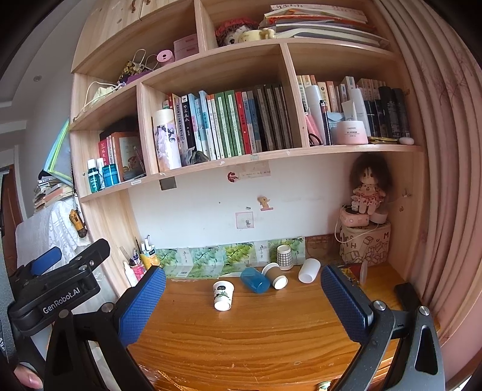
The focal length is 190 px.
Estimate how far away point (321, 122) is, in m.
0.371
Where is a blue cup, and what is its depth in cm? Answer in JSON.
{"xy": [254, 280], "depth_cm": 61.0}
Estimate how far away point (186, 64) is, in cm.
34.4
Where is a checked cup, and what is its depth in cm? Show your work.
Pixel: (284, 257)
Endpoints: (282, 244), (285, 270)
Apparent size = √((285 − 282)² + (270 − 244)²) = 26 px
True size ≈ 10.4 cm
Distance = focal length × true size / apparent size = 190 × 10.4 / 26 = 76.0 cm
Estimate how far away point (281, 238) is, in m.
0.758
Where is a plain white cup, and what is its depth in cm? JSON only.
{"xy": [309, 270], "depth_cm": 60.0}
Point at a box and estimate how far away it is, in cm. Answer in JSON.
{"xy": [365, 240], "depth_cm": 56.5}
